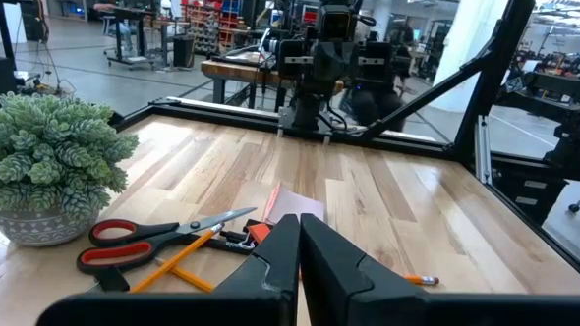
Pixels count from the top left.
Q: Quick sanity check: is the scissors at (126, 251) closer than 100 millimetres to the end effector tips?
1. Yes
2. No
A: 2
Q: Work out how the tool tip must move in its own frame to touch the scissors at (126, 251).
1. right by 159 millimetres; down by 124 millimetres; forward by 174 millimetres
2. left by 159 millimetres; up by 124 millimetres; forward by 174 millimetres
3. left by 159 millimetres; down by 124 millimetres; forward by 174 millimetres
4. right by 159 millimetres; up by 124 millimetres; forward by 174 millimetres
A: 3
